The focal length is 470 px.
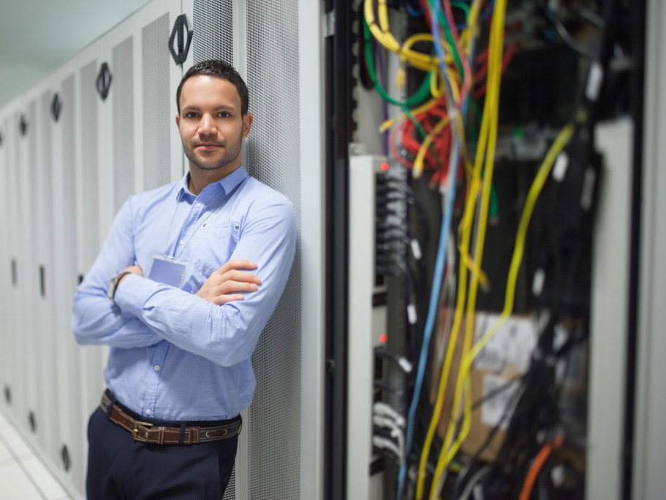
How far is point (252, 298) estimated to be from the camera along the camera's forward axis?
1112 mm

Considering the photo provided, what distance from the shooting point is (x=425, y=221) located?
1.07 m

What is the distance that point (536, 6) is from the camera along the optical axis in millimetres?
864

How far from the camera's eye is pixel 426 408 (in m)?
1.09

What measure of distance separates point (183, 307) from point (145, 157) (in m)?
0.88

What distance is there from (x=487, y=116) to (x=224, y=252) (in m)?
0.73

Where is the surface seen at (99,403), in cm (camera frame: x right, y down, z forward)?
(-104, 68, 209)

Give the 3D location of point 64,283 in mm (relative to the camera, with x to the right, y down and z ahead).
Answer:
(-1385, 174, 2421)

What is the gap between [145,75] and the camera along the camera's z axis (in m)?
1.74

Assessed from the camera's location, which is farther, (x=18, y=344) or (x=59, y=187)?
(x=18, y=344)

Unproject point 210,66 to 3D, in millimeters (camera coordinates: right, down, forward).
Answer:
(-326, -485, 1250)

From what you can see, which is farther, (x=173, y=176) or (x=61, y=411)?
(x=61, y=411)

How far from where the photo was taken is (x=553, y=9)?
33.4 inches

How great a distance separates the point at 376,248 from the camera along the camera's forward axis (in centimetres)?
113

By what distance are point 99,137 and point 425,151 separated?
1591 mm

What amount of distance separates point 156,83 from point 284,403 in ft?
3.94

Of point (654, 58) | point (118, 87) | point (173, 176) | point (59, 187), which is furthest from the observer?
point (59, 187)

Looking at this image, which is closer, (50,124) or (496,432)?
(496,432)

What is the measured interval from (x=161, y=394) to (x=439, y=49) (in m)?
1.09

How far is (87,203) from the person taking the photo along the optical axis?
2.18 m

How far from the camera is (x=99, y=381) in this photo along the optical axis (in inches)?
83.4

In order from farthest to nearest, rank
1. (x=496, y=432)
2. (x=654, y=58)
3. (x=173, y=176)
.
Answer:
(x=173, y=176) → (x=496, y=432) → (x=654, y=58)

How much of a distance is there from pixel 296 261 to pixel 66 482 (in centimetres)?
214
